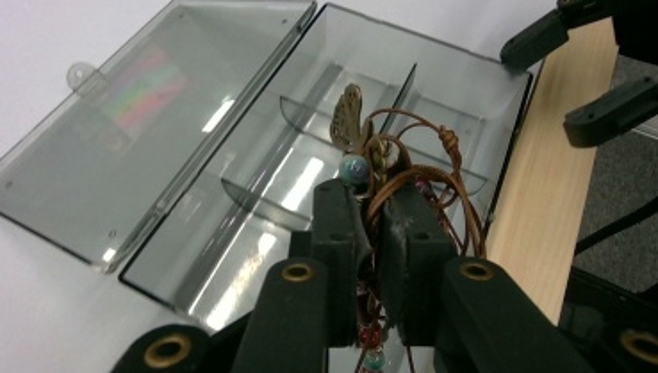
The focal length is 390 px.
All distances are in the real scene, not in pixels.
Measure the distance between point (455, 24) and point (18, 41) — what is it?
31.9cm

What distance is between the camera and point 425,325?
78 mm

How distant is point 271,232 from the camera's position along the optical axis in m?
0.199

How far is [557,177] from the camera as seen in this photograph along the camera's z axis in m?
0.239

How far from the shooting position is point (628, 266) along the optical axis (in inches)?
32.03

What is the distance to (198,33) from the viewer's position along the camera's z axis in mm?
280

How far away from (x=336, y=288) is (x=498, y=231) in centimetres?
17.5

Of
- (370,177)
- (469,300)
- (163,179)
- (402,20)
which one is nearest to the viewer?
(469,300)

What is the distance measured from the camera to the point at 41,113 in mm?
239

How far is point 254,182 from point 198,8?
0.550 feet

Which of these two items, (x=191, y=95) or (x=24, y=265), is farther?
(x=191, y=95)

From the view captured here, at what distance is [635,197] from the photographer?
0.851m

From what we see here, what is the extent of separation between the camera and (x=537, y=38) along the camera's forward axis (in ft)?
0.751

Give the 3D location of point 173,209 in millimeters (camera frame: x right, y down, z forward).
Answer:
(-63, 9, 157)

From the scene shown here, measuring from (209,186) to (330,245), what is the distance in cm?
11.6

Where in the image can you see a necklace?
(391, 159)

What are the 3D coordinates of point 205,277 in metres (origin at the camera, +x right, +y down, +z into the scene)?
(-0.060, 0.044, 0.189)

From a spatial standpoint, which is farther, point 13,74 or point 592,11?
point 13,74
